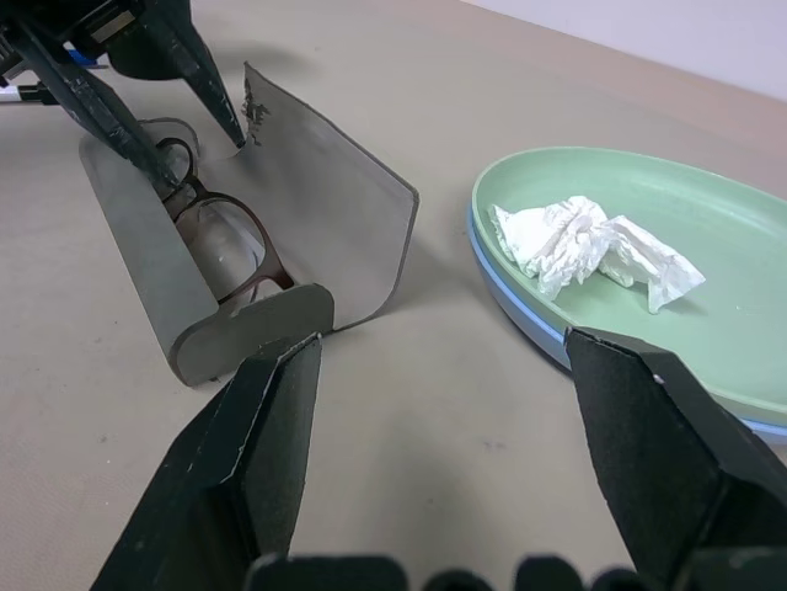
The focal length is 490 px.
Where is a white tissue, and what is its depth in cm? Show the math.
Pixel: (558, 243)
Edges: (498, 237), (692, 265)
Size in the image = √((692 − 498)² + (265 − 237)²) = 196 px
Physical size ≈ 7.4 cm
Depth = focal length × physical size / size in the image = 490 × 7.4 / 196 = 18.5 cm
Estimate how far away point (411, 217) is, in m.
0.174
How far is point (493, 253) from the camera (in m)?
0.184
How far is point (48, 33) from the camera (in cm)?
18.0
